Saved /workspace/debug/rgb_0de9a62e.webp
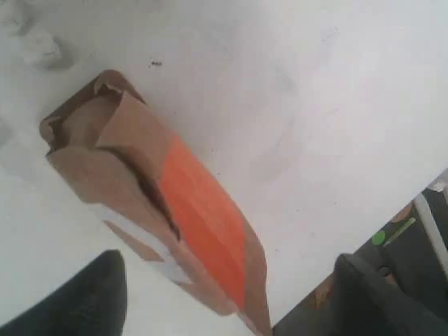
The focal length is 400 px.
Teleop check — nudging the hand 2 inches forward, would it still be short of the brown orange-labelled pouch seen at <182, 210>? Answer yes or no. no
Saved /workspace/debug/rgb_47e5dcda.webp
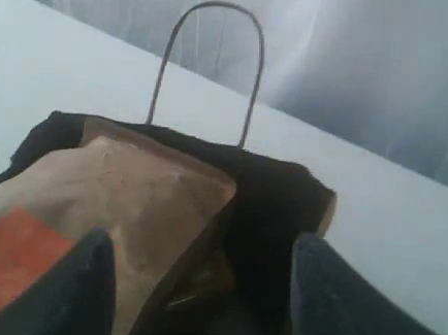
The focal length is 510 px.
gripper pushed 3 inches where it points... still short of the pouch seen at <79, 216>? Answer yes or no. yes
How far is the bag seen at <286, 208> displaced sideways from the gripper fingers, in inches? 2.4 inches to the right
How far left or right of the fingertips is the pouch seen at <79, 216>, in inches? 2.6 inches to the left
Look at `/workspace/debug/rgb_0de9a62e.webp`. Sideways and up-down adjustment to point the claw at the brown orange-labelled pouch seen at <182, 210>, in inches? 0.6 inches to the left, 0.4 inches up
